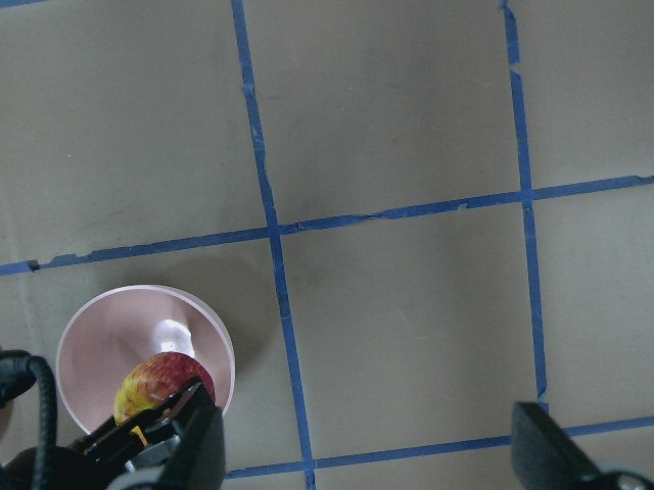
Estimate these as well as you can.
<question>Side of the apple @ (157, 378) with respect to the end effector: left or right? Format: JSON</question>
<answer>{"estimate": "left"}</answer>
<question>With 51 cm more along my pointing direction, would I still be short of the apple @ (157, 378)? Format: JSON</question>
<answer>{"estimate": false}</answer>
